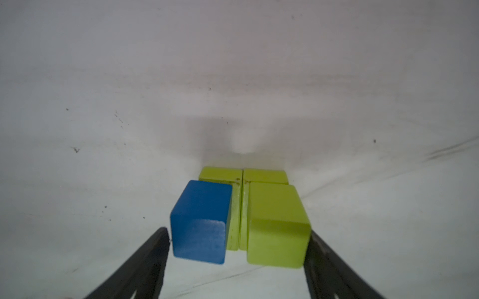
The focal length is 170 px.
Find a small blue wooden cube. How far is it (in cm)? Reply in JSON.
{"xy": [200, 213], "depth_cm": 8.6}
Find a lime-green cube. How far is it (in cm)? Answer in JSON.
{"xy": [278, 221], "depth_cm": 8.1}
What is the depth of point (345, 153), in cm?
11.2
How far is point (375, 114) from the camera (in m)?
0.102
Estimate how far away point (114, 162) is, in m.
0.132
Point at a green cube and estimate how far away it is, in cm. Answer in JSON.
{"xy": [258, 176], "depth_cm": 11.4}
